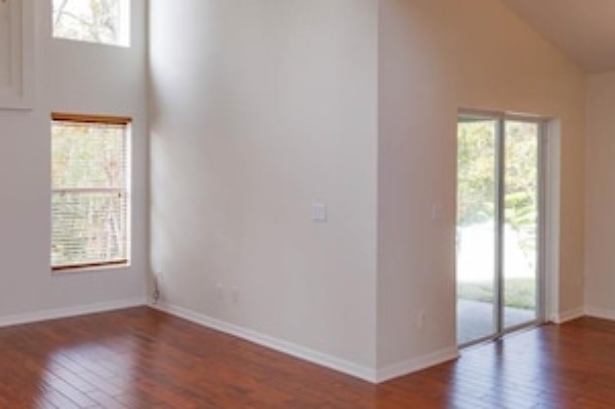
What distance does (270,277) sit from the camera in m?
5.32

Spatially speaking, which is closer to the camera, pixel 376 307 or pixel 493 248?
pixel 376 307

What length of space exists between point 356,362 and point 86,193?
3.26m

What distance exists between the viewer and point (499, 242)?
607 cm

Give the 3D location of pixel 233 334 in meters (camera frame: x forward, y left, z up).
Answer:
(5.63, 0.69, -1.16)

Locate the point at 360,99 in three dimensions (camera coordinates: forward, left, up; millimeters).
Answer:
(4571, -347, 757)

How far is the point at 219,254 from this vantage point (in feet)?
19.0

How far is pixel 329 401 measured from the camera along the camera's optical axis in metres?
4.16

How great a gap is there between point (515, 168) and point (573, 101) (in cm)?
108

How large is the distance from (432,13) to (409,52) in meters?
0.42

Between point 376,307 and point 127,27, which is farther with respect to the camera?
point 127,27

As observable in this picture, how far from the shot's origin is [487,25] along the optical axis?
548cm

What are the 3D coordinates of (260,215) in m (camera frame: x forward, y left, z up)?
(5.39, 0.43, -0.09)

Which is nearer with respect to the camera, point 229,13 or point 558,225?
point 229,13

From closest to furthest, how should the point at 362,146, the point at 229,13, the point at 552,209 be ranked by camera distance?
the point at 362,146, the point at 229,13, the point at 552,209

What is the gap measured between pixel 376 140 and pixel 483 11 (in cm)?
175

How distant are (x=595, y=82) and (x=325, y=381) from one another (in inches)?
173

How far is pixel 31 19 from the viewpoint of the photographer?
558 cm

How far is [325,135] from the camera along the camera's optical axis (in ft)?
15.9

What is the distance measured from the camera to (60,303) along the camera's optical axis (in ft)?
19.5

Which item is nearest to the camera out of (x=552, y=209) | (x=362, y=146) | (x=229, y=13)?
(x=362, y=146)

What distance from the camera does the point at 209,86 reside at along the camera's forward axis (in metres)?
5.81

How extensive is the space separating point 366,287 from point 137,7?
392cm
